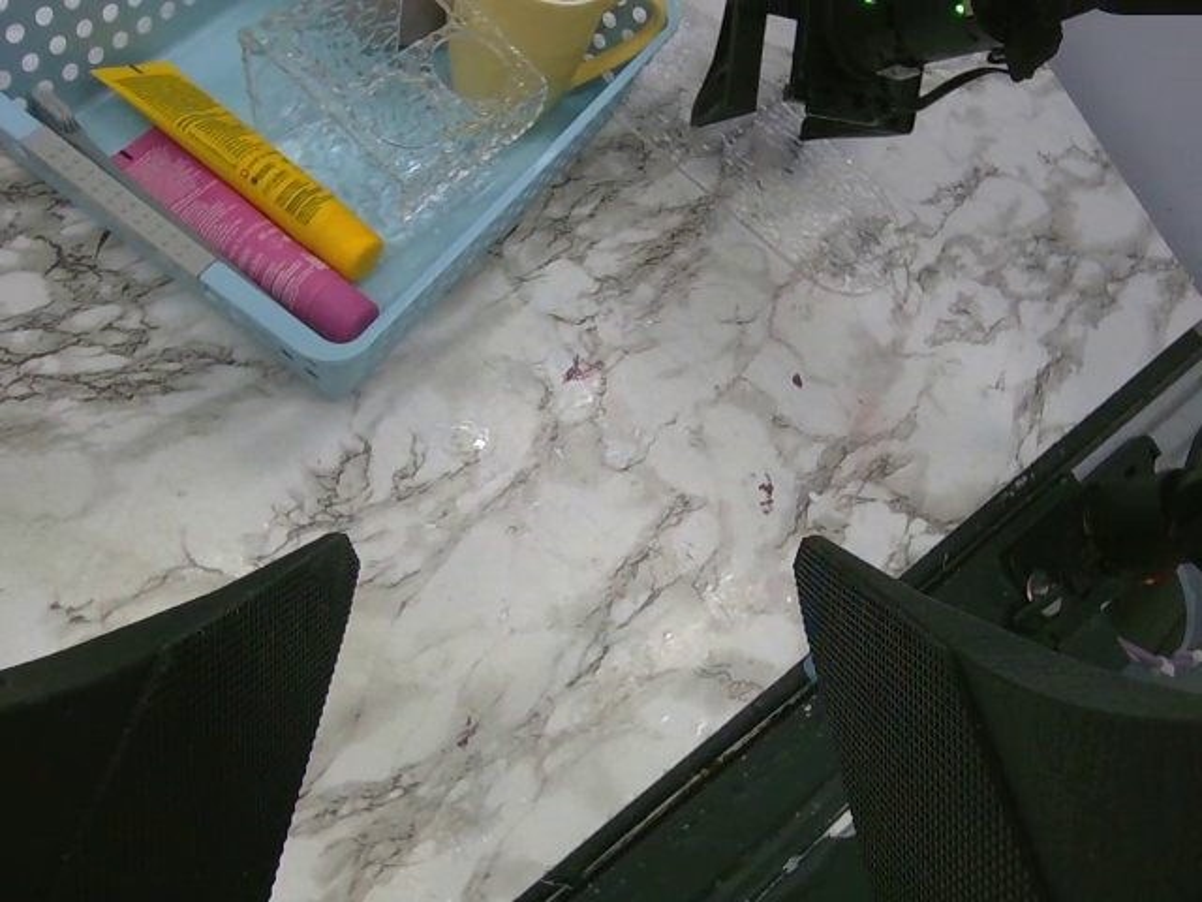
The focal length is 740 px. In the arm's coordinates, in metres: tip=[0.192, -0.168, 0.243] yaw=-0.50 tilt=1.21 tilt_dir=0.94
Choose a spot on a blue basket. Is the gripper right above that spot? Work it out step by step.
Blue basket: pixel (51, 38)
Spot straight below the gripper: (431, 639)
Error right in the image ≈ -0.193 m
Error up in the image ≈ 0.253 m
Image right, in the arm's axes = (cos(yaw), sin(yaw)) = (cos(-0.50), sin(-0.50)) = (0.878, -0.479)
Image up, in the arm's axes = (-sin(yaw), cos(yaw)) = (0.479, 0.878)
Move = error right × image right + error up × image up = -0.193 × (0.878, -0.479) + 0.253 × (0.479, 0.878) = (-0.048, 0.315) m
Target = tip + move = (0.192, -0.168) + (-0.048, 0.315) = (0.144, 0.147) m
Distance to move = √((-0.048)² + 0.315²) = 0.319 m
Lined up (within 0.02 m)? 0.319 ≥ 0.02, so no
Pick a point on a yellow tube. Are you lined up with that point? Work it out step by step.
Yellow tube: pixel (211, 132)
Spot straight below the gripper: (431, 639)
Error right in the image ≈ -0.129 m
Error up in the image ≈ 0.234 m
Image right, in the arm's axes = (cos(yaw), sin(yaw)) = (cos(-0.50), sin(-0.50)) = (0.878, -0.479)
Image up, in the arm's axes = (-sin(yaw), cos(yaw)) = (0.479, 0.878)
Move = error right × image right + error up × image up = -0.129 × (0.878, -0.479) + 0.234 × (0.479, 0.878) = (-0.001, 0.267) m
Target = tip + move = (0.192, -0.168) + (-0.001, 0.267) = (0.191, 0.099) m
Distance to move = √((-0.001)² + 0.267²) = 0.267 m
Lined up (within 0.02 m)? 0.267 ≥ 0.02, so no
